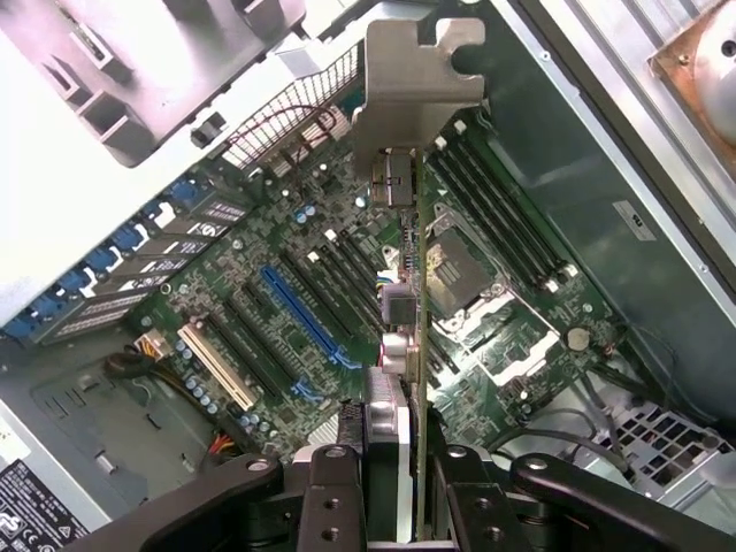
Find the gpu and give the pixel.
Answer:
[420, 345]

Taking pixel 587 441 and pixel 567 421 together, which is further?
pixel 567 421

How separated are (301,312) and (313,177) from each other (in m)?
0.110

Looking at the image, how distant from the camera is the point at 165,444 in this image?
0.320 metres

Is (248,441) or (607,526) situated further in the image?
(248,441)

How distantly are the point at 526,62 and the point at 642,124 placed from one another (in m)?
0.229

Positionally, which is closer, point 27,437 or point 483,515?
point 483,515

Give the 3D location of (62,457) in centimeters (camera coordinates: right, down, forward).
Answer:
(-16.3, 9.4, 24.0)

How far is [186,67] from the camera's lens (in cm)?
37.8

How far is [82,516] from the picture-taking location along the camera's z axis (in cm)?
23.7

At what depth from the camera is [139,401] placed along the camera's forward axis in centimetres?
32.8

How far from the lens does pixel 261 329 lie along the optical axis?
1.237 feet

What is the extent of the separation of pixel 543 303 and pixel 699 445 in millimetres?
149

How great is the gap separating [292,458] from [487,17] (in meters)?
0.349

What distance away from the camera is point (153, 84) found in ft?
1.240

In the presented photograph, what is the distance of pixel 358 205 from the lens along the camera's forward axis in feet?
1.207

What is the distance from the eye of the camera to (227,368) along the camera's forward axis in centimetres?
37.2

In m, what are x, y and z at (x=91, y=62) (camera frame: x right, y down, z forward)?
(-0.229, -0.182, 0.372)
